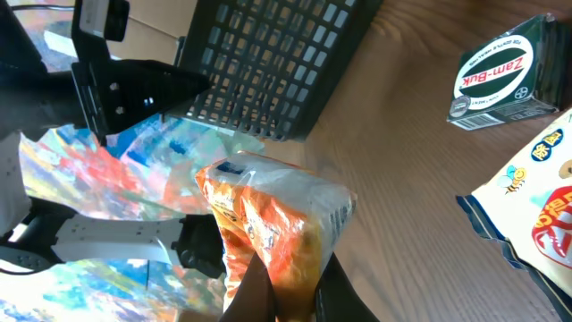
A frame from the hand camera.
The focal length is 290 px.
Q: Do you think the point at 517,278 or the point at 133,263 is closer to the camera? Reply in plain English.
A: The nearer to the camera, of the point at 517,278 and the point at 133,263, is the point at 517,278.
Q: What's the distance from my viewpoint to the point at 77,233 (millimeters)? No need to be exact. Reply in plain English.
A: From the lens, the point at 77,233 is about 464 mm away.
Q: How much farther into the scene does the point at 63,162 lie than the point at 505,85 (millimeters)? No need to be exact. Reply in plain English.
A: Relative to the camera, the point at 63,162 is deeper than the point at 505,85 by 866 mm.
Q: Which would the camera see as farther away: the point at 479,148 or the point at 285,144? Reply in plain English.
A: Of the point at 479,148 and the point at 285,144, the more remote from the camera is the point at 285,144.
